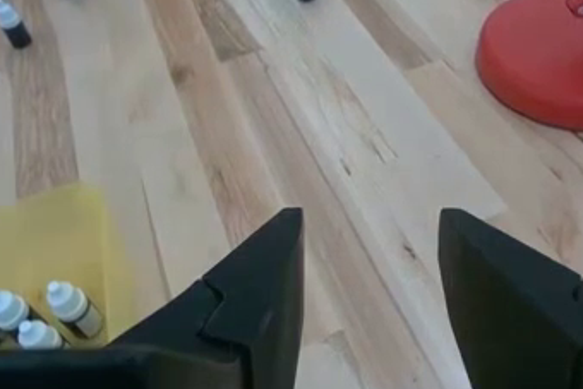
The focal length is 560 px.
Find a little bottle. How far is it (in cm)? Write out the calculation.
Pixel: (74, 311)
Opposite edges: (49, 284), (97, 331)
Size in the image = sqrt((97 - 49)**2 + (331 - 284)**2) = 67 px
Physical size ~ 4.0 cm
Depth = focal length * physical size / size in the image = 560 * 4.0 / 67 = 33.4 cm
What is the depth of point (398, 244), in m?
0.35
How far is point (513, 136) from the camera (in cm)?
40.3
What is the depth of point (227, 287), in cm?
7.3
